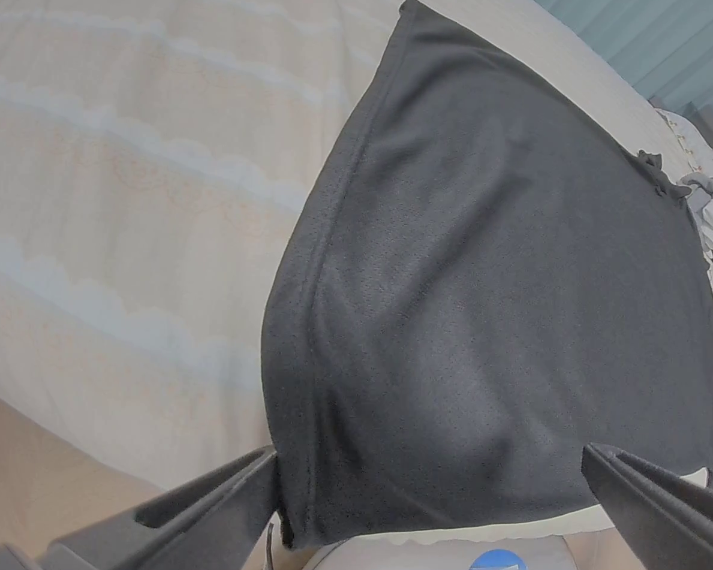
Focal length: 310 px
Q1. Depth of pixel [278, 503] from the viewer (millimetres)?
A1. Depth: 90 millimetres.

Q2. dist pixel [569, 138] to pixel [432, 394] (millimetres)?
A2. Around 309 millimetres.

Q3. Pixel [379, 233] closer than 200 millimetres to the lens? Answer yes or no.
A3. yes

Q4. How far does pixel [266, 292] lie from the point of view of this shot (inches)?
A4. Estimated at 5.0 inches.

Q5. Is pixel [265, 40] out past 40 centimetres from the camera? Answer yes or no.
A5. no

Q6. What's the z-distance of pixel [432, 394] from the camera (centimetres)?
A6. Around 11.9 centimetres.

